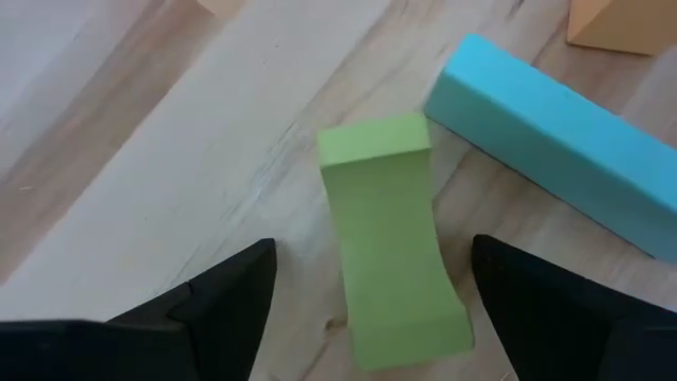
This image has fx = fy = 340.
Prompt: Give the two-axis move, ignoring depth, that centers the gripper on the long light blue bar at [550, 148]. [millimeters] Leave out the unit. Count right and down as positive.
Response: (47, -35)

Prompt: Where along the depth axis is the long light blue bar at [550, 148], counting from the camera (millimeters)? Leave out the unit.
Response: 93

